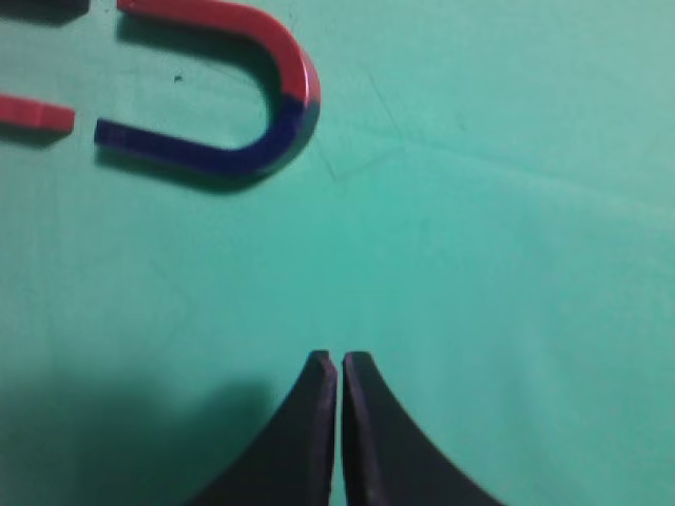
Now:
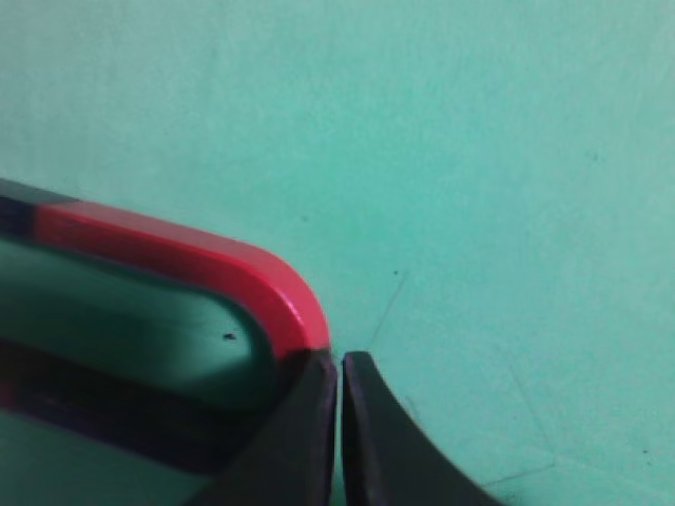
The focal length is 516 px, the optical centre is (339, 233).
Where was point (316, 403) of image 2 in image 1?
on the gripper
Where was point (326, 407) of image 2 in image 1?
on the gripper
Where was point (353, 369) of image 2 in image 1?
on the gripper
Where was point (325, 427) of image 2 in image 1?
on the gripper
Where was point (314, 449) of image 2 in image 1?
on the gripper
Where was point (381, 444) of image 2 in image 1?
on the gripper
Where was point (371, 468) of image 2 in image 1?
on the gripper
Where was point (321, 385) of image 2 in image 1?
on the gripper
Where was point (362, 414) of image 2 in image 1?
on the gripper
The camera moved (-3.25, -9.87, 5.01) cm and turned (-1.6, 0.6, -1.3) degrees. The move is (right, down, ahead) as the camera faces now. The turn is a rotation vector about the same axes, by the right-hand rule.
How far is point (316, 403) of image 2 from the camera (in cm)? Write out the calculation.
Same point in image 1: it moves with the camera, so can't triangulate
Depth by eye ≈ 9.0 cm
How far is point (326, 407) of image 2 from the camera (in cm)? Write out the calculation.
Same point in image 1: it moves with the camera, so can't triangulate
Depth by eye ≈ 9.0 cm
